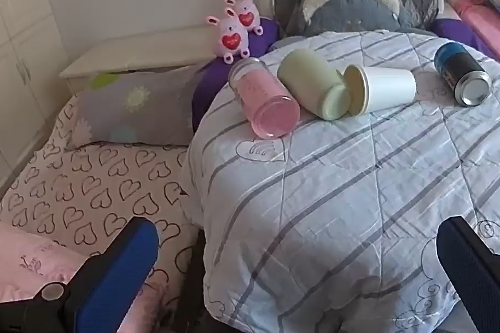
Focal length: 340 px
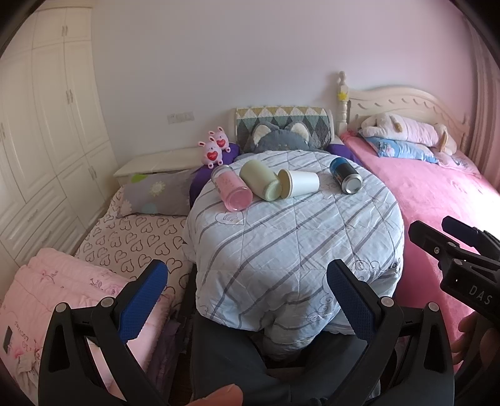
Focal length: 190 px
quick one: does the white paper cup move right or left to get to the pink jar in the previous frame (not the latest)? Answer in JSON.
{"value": "left"}
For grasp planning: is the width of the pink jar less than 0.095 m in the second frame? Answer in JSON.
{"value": true}
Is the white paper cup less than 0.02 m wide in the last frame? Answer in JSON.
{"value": false}
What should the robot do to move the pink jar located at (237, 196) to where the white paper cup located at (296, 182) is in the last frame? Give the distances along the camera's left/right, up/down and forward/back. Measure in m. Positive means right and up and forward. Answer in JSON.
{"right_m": 0.137, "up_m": 0.034, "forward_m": 0.008}
